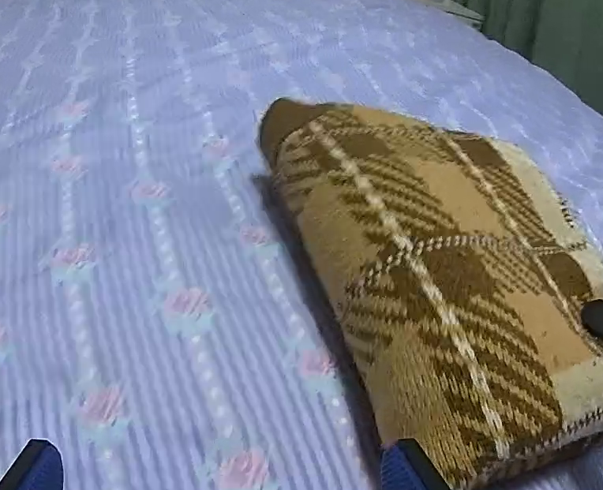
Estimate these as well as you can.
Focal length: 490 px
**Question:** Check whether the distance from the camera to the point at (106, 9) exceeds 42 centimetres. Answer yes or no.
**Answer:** Yes.

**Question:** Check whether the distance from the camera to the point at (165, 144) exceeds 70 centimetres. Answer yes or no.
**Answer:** No.

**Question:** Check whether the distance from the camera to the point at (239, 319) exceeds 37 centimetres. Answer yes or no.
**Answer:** No.

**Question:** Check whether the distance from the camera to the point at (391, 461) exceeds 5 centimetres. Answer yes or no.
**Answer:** Yes.

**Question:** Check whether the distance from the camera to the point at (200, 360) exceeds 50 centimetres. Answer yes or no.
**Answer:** No.

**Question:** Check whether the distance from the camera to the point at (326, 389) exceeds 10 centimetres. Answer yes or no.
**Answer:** Yes.

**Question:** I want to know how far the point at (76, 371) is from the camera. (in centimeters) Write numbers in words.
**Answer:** Nineteen centimetres.

